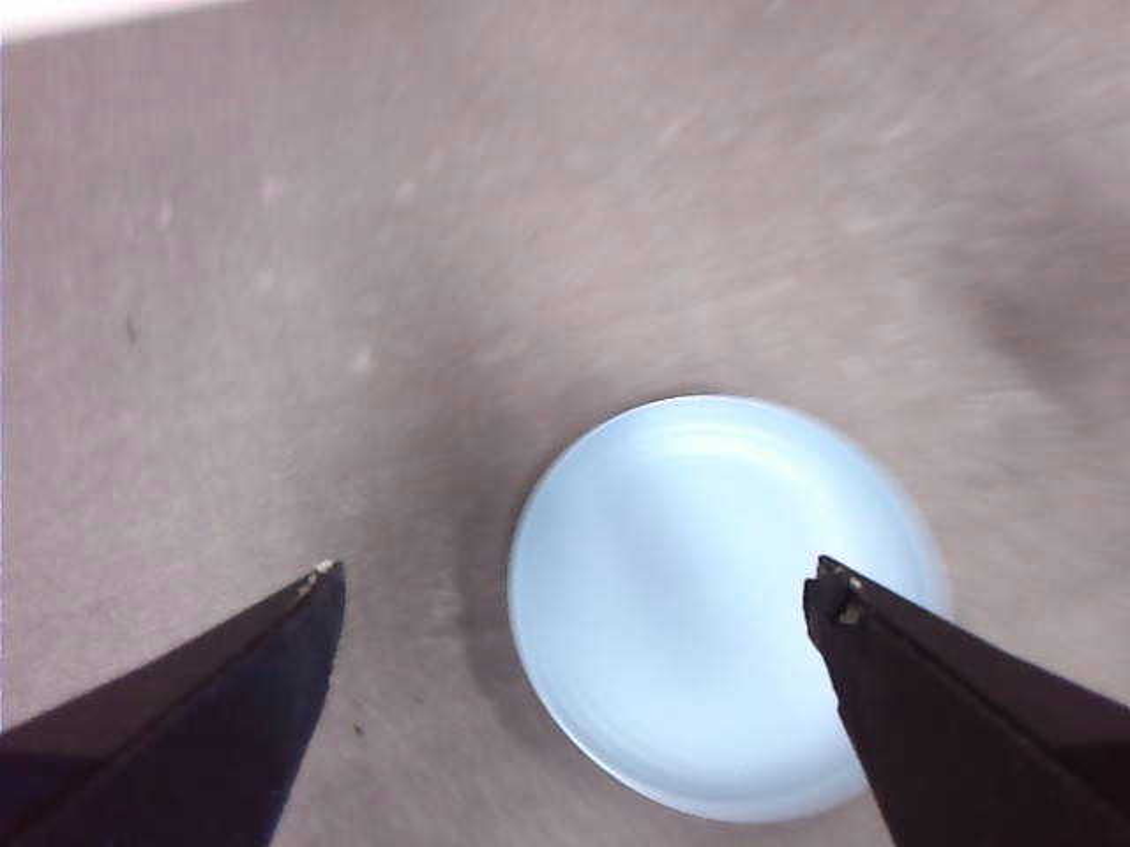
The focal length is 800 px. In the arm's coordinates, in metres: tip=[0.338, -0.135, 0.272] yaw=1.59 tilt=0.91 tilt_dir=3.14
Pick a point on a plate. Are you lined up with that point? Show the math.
Plate: at (673, 533)
Spot straight below the gripper: (564, 813)
Error right in the picture ≈ 0.053 m
Error up in the picture ≈ 0.124 m
Picture right, in the arm's axes = (cos(yaw), sin(yaw)) = (cos(1.59), sin(1.59)) = (-0.019, 1.000)
Picture up, in the arm's axes = (-sin(yaw), cos(yaw)) = (-1.000, -0.019)
Move = error right × picture right + error up × picture up = 0.053 × (-0.019, 1.000) + 0.124 × (-1.000, -0.019) = (-0.125, 0.051) m
Goal = tip + move = (0.338, -0.135) + (-0.125, 0.051) = (0.213, -0.084) m
Distance to move = √((-0.125)² + 0.051²) = 0.135 m
Lined up (within 0.02 m)? 0.135 ≥ 0.02, so no
